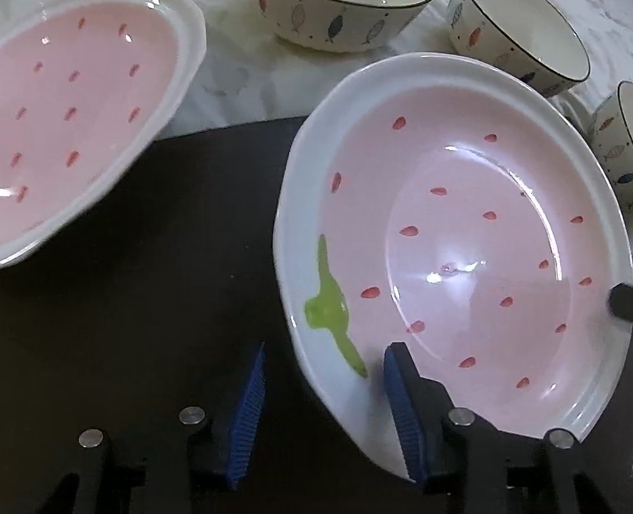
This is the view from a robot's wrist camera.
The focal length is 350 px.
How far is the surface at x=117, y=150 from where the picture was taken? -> 127 millimetres
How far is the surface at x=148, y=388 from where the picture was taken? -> 119 millimetres
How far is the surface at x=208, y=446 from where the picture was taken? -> 65 millimetres
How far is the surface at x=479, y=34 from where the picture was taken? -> 157 millimetres
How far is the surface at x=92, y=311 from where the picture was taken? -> 121 millimetres
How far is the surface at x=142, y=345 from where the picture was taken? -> 123 millimetres
